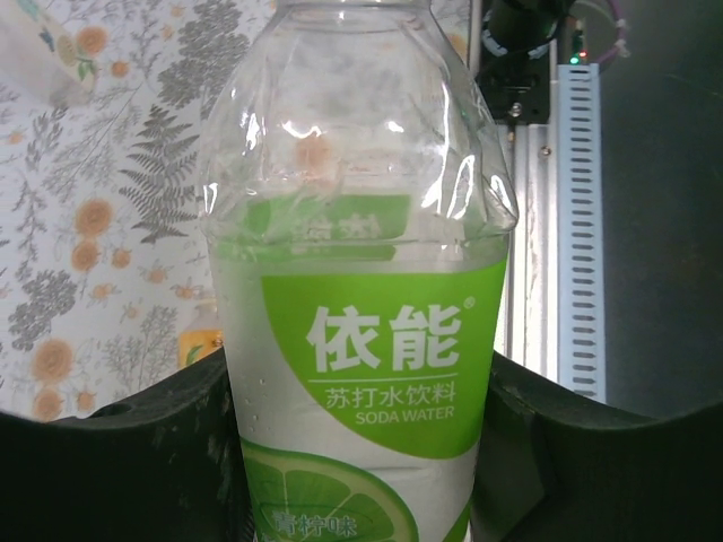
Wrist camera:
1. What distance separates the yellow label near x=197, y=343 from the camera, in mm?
355mm.
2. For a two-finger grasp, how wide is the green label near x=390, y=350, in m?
0.037m.
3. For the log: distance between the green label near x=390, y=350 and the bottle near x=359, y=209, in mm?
24mm.
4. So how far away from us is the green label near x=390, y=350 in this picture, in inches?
2.9in.
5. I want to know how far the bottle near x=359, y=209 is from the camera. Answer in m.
0.070m.
